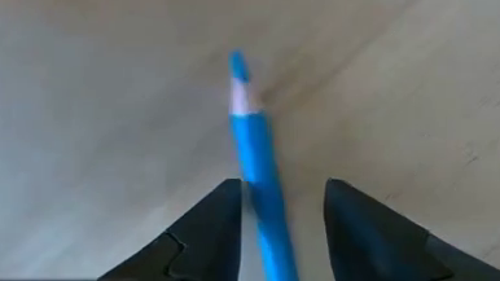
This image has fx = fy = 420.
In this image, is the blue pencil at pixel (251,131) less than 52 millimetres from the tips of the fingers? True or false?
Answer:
True
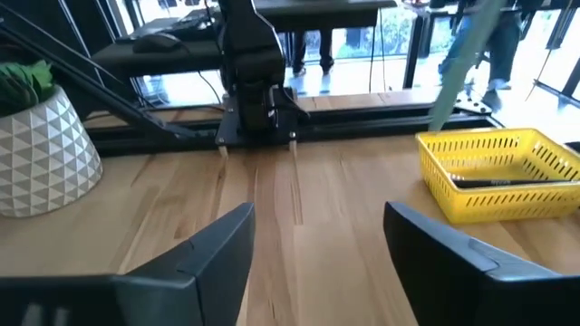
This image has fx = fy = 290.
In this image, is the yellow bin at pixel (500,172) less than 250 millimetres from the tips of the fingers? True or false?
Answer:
False
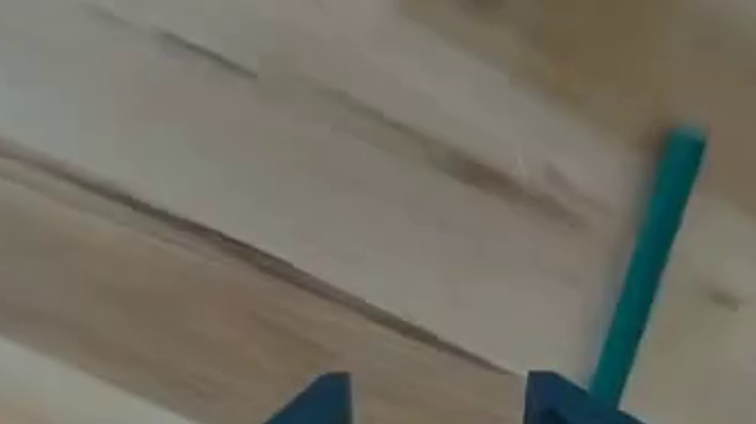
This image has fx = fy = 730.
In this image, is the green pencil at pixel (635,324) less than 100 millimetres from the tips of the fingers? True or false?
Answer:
True
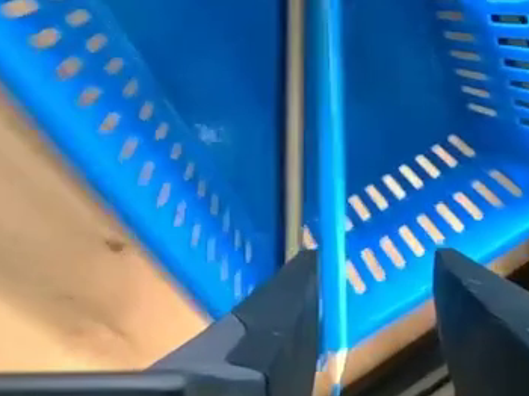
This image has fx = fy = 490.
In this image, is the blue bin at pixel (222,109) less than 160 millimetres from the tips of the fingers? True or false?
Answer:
True
